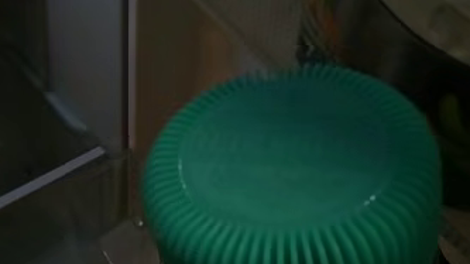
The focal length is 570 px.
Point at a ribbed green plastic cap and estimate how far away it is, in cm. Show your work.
Location: (291, 191)
Opposite edges: (155, 239), (440, 190)
Apparent size = √((440 − 155)² + (239 − 190)²) = 289 px
Actual size ≈ 3.1 cm
Depth = focal length × actual size / apparent size = 570 × 3.1 / 289 = 6.1 cm
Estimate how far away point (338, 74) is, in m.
0.073
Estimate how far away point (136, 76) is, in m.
0.495
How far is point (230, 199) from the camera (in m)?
0.060
